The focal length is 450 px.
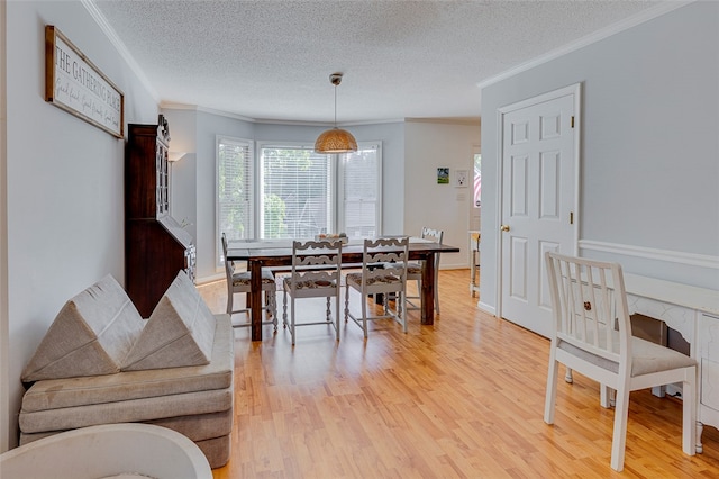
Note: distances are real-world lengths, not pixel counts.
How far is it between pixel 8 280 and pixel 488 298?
13.5 feet

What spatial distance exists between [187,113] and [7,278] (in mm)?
4811

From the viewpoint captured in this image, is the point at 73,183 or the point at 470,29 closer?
the point at 73,183

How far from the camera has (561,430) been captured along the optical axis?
238cm

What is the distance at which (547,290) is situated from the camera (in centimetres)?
392

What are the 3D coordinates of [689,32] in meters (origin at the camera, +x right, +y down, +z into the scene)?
(2.03, -1.27, 2.75)

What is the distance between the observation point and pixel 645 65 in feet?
9.89

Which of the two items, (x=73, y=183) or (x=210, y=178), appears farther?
(x=210, y=178)

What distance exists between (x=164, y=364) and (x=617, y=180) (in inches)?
125

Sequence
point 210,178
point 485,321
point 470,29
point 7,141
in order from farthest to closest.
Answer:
point 210,178
point 485,321
point 470,29
point 7,141

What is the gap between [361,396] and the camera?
279cm

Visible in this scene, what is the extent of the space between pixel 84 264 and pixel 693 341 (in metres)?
3.38

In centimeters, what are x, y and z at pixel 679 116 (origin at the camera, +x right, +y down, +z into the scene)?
(201, -77, 281)

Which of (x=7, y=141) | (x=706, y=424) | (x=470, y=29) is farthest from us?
(x=470, y=29)

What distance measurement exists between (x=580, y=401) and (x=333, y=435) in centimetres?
152

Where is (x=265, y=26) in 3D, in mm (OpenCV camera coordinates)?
(-690, -1566, 3289)

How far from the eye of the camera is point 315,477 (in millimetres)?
1975

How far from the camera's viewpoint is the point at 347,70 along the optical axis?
4418 mm

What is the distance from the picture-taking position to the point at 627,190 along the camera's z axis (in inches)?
125

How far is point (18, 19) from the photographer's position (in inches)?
74.4

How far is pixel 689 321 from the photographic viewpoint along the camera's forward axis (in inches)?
87.4

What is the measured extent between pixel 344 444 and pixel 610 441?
4.40 feet

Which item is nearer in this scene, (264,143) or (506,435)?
(506,435)
